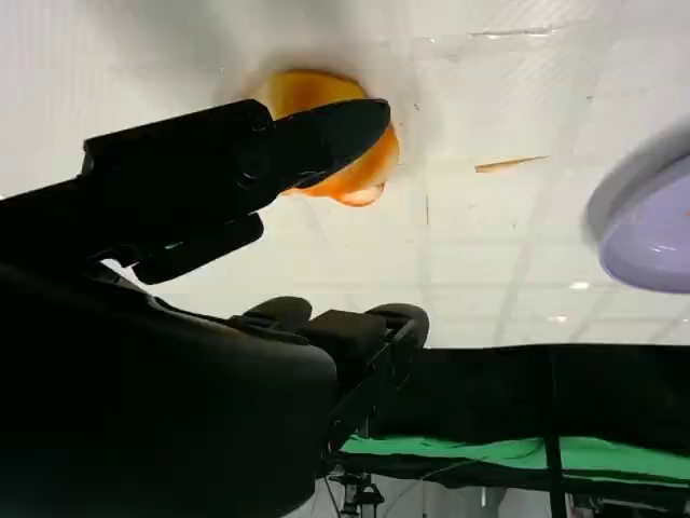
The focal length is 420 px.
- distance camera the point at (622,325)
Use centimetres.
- approximately 47.2 centimetres
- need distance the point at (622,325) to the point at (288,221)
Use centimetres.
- approximately 39.4 centimetres
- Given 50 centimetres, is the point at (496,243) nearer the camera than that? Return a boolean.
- true
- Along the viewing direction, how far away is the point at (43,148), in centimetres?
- approximately 29.7 centimetres
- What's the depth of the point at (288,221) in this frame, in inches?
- approximately 13.8 inches
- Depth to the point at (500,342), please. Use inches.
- approximately 22.5 inches
